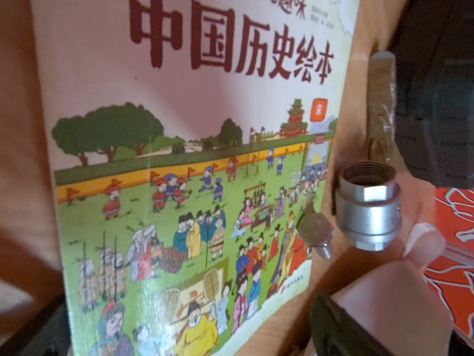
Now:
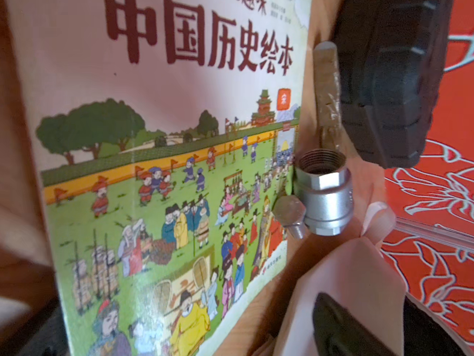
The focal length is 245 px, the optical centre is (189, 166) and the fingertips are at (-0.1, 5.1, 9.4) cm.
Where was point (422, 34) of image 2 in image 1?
out of view
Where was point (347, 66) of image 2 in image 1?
[405, 77]
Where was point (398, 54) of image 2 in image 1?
[466, 67]
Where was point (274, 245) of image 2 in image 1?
[296, 264]
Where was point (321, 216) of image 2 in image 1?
[363, 229]
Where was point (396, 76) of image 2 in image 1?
[462, 91]
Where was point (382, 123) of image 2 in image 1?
[440, 140]
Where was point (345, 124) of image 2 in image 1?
[398, 137]
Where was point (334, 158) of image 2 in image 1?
[383, 171]
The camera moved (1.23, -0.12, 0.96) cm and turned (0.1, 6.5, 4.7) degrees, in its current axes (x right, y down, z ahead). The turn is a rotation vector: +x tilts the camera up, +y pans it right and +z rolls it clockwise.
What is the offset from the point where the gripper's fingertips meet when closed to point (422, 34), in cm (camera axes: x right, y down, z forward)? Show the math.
Same point in image 1: out of view, so can't triangulate
Estimated depth ≈ 17.3 cm
Right of the camera ≈ 16.5 cm
Down from the camera ≈ -8.7 cm
Offset = (right, down, depth) - fingertips = (16.5, -8.7, 17.3) - (-0.1, 5.1, 9.4) = (16.6, -13.8, 7.9) cm
Would the fingertips close on that exact spot? no
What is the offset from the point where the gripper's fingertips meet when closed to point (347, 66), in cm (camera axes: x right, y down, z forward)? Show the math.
Same point in image 1: (405, 77)
Lens distortion: small
With the camera's turn undone = (405, 77) rotated by (-0.1, -6.5, -4.7) degrees = (353, 70)
Disparity in x = 353 - 347 = 6 px, too small to triangulate
Estimated depth ≈ 20.0 cm
Right of the camera ≈ 12.9 cm
Down from the camera ≈ -7.7 cm
Offset = (right, down, depth) - fingertips = (12.9, -7.7, 20.0) - (-0.1, 5.1, 9.4) = (13.0, -12.8, 10.6) cm
Would the fingertips close on that exact spot? no
